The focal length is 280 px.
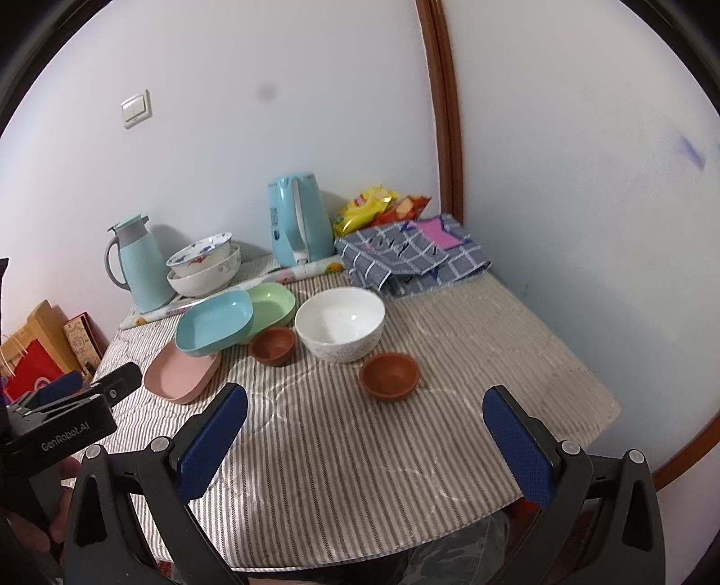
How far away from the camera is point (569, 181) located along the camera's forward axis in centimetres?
34.8

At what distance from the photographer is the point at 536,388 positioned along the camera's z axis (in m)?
0.295

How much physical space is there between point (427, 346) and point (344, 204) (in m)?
0.481

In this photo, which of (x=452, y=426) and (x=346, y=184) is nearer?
(x=452, y=426)

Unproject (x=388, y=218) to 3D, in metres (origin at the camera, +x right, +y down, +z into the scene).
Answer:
(0.050, -0.199, 0.603)

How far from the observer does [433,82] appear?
54.9 centimetres

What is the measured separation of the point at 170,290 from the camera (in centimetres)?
58.2

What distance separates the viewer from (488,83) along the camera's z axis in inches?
16.63

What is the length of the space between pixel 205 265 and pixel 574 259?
731 millimetres

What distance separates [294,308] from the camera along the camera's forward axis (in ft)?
1.451

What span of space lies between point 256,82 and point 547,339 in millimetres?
815

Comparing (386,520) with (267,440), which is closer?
(386,520)

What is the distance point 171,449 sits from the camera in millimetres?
61

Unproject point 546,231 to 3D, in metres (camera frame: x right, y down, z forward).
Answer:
(0.358, -0.148, 0.451)

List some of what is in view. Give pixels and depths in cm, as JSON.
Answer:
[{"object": "white bowl", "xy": [340, 324], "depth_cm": 41.0}, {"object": "counter", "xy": [450, 450], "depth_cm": 25.5}]

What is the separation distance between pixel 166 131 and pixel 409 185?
68.9cm

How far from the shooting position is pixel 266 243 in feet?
2.297

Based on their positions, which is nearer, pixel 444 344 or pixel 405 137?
pixel 444 344
